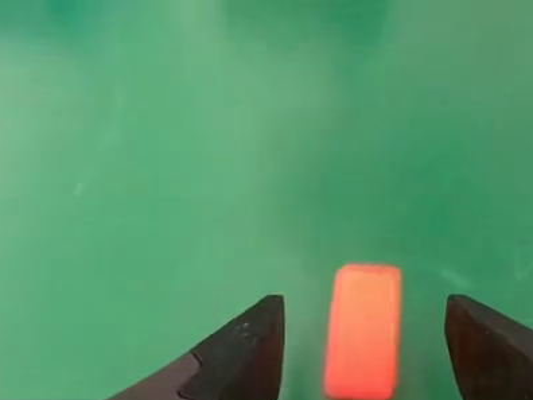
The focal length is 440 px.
- Do you know how far the fingertips are from the small red block? Reply in plain English.
- Straight-line range from the fingertips to the small red block: 0.6 cm.
